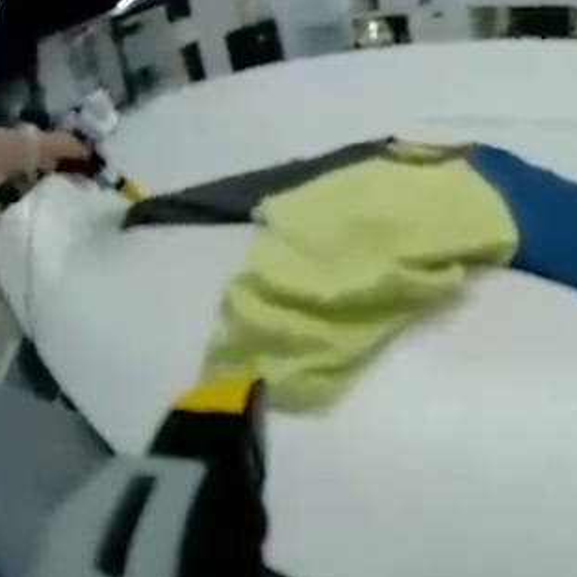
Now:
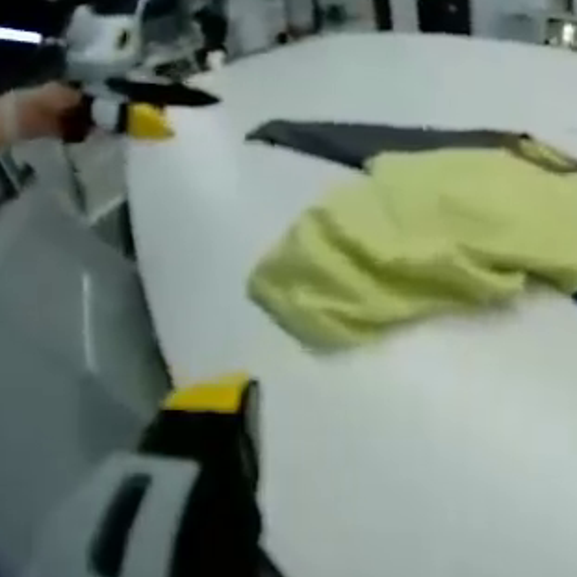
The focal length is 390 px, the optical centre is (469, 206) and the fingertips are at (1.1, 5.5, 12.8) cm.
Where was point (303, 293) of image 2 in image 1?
[267, 363]
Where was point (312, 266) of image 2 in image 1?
[263, 332]
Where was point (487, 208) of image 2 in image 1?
[393, 216]
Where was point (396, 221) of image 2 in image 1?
[318, 258]
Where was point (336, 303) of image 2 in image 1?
[307, 359]
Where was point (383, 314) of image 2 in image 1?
[355, 350]
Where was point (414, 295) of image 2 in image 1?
[373, 320]
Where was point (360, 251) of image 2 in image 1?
[301, 299]
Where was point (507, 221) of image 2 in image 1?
[418, 222]
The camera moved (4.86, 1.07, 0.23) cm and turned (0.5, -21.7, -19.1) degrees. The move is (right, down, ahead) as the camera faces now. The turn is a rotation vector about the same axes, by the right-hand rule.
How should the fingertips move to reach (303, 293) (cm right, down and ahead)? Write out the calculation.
Match in image 1: (267, 363)
Lens distortion: too large to triangulate
Estimated depth ≈ 26.1 cm
Right of the camera ≈ -12.1 cm
Down from the camera ≈ 6.4 cm
Offset = (right, down, depth) − fingertips = (-12.1, 6.4, 26.1) − (1.1, 5.5, 12.8) = (-13.2, 0.9, 13.3) cm
Between the fingers? no
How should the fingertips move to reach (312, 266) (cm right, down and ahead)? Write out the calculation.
Match in image 1: (263, 332)
Lens distortion: too large to triangulate
Estimated depth ≈ 26.2 cm
Right of the camera ≈ -11.3 cm
Down from the camera ≈ 4.3 cm
Offset = (right, down, depth) − fingertips = (-11.3, 4.3, 26.2) − (1.1, 5.5, 12.8) = (-12.4, -1.2, 13.4) cm
Between the fingers? no
